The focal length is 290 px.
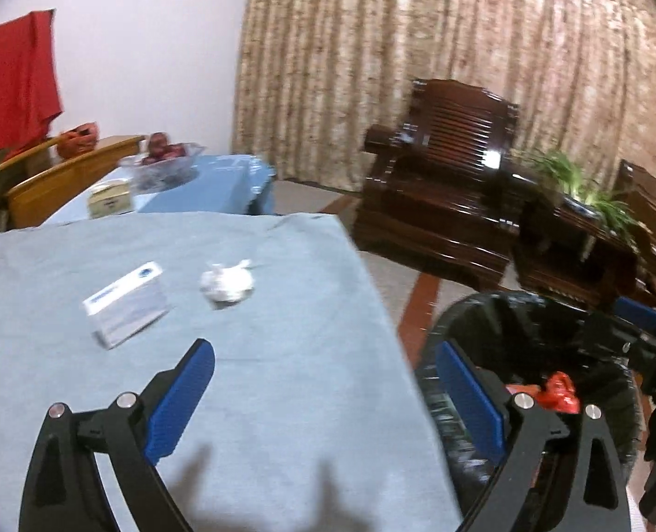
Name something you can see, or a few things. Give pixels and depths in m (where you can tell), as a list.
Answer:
- fruit bowl (162,166): 0.619 m
- crumpled white tissue (226,282): 0.319 m
- red cloth (4,97)
- bin (532,323): 0.347 m
- grey-blue table (254,379): 0.255 m

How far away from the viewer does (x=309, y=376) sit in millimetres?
265

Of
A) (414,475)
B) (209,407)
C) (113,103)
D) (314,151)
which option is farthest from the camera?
(314,151)

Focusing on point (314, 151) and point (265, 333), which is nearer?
point (265, 333)

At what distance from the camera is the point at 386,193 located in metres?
1.268

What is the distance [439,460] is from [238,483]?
6.31 inches

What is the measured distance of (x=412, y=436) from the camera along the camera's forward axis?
7.81 inches

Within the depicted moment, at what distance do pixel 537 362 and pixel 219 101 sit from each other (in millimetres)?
2632

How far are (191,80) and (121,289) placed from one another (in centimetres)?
217.7

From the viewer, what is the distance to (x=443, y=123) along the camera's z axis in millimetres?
1516

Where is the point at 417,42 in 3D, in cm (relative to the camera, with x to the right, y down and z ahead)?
(60.8, -150.9, 141.8)

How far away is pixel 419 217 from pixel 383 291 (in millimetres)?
376

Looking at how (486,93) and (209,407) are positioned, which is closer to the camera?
(209,407)

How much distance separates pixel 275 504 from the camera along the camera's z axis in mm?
157

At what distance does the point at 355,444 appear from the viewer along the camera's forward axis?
203mm

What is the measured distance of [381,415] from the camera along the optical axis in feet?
0.727

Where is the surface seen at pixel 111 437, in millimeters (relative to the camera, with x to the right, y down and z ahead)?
(-54, 43, 46)

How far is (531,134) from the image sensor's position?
1357 mm
